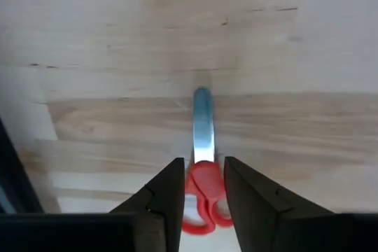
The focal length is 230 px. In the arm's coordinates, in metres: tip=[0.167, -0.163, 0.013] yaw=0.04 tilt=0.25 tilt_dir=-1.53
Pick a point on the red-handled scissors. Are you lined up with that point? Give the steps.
Red-handled scissors: pixel (201, 189)
Going straight down, the gripper lands at: (204, 145)
Offset right in the picture ≈ -0.001 m
Offset up in the picture ≈ -0.027 m
Picture right, in the arm's axes = (cos(yaw), sin(yaw)) = (cos(0.04), sin(0.04)) = (0.999, 0.040)
Picture up, in the arm's axes = (-sin(yaw), cos(yaw)) = (-0.040, 0.999)
Move = offset right × picture right + offset up × picture up = -0.001 × (0.999, 0.040) + (-0.027) × (-0.040, 0.999) = (0.000, -0.027) m
New position = tip + move = (0.167, -0.163) + (0.000, -0.027) = (0.167, -0.190) m
Distance to move = √(0.000² + (-0.027)²) = 0.027 m
Lined up (within 0.02 m)? 0.027 ≥ 0.02, so no
